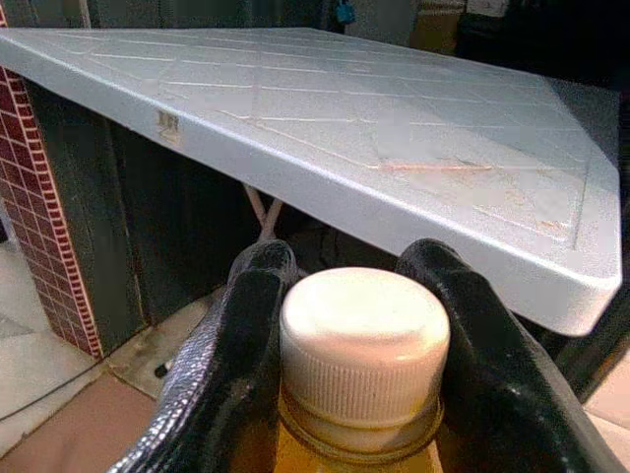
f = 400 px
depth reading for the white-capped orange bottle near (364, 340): 6.1 centimeters.
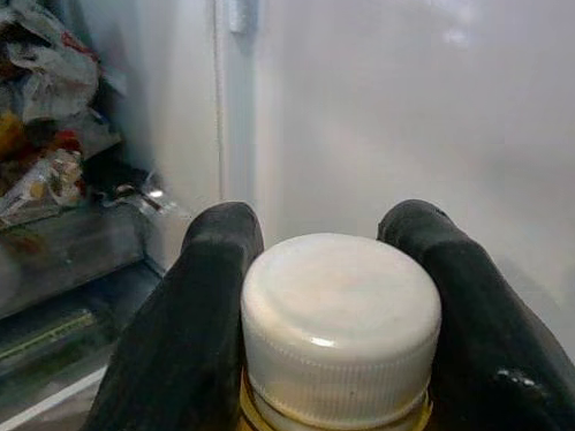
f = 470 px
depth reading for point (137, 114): 47.0 centimeters.
